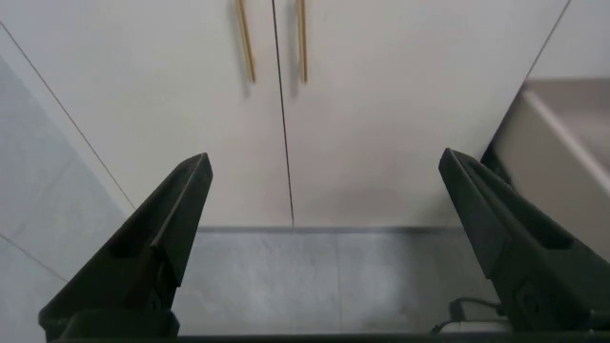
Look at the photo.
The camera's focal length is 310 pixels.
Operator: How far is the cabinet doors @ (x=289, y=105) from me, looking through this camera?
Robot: Roughly 21.2 in from the viewpoint.
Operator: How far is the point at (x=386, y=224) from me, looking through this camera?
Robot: Roughly 31.9 in from the viewpoint.
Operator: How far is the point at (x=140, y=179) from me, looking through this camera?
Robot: Roughly 26.5 in from the viewpoint.
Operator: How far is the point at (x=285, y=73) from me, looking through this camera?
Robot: Roughly 19.4 in from the viewpoint.
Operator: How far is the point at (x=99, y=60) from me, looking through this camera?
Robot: Roughly 18.7 in from the viewpoint.
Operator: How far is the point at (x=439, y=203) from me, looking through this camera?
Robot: Roughly 29.4 in from the viewpoint.
